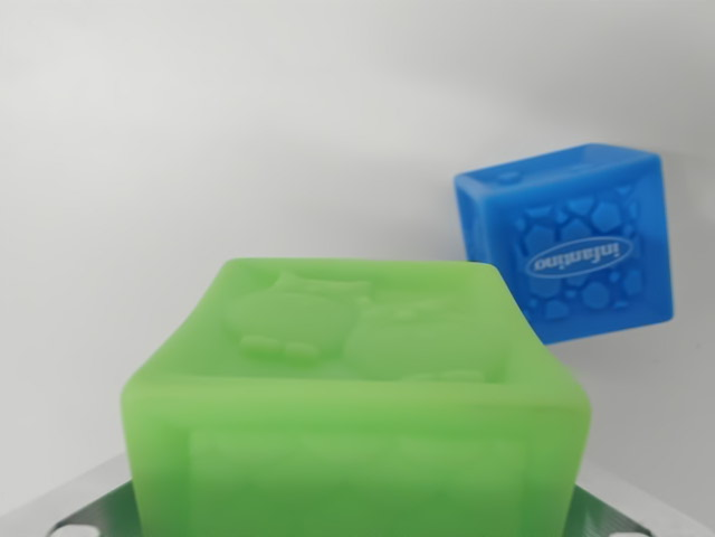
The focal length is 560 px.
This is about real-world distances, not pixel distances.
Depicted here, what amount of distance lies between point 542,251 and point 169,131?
14.4 cm

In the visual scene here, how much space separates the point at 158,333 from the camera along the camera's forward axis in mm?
239

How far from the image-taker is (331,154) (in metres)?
0.219

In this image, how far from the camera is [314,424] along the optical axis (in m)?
0.073

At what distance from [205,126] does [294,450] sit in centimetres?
17.0

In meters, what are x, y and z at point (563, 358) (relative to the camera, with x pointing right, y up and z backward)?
(0.084, -0.038, -0.242)

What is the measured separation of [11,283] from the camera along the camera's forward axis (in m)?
0.234

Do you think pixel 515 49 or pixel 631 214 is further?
pixel 515 49

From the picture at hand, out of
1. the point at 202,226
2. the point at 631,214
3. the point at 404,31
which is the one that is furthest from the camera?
the point at 202,226

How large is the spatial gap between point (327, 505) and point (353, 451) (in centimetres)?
1.0

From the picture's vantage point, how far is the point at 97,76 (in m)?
0.211

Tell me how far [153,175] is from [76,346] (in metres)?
0.082

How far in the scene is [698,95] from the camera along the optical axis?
212 mm

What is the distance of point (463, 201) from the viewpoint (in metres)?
0.212

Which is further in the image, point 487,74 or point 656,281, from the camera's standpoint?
point 487,74

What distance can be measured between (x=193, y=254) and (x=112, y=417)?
8.5cm

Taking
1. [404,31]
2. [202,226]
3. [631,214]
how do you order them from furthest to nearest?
[202,226], [404,31], [631,214]

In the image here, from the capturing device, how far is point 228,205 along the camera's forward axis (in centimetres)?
22.4

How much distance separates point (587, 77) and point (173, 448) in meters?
0.197

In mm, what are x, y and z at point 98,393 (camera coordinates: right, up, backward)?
(-116, -53, -247)

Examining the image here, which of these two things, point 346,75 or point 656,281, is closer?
point 656,281

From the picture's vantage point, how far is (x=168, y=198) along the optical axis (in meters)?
0.224

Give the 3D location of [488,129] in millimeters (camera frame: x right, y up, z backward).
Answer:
(47, 54, -216)
